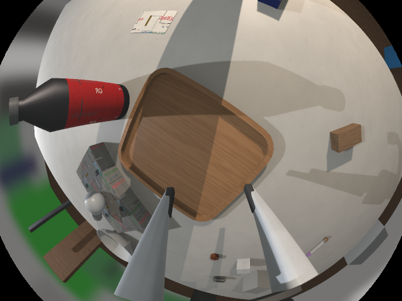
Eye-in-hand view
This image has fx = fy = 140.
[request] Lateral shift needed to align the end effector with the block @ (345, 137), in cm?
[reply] right: 21.0 centimetres
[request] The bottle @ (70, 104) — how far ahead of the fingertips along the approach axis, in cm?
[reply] 1.8 centimetres
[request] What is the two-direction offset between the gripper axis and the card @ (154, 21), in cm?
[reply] left: 8.8 centimetres; up: 22.6 centimetres
